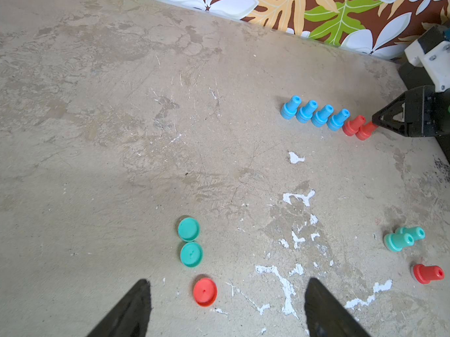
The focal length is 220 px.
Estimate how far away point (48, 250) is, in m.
0.221
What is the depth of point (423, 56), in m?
0.328
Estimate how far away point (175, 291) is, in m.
0.239
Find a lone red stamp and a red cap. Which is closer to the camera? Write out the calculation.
Lone red stamp: pixel (427, 273), depth ≈ 32.5 cm
Red cap: pixel (205, 291), depth ≈ 24.6 cm
Compare the depths: 24.6 < 32.5
Answer: red cap
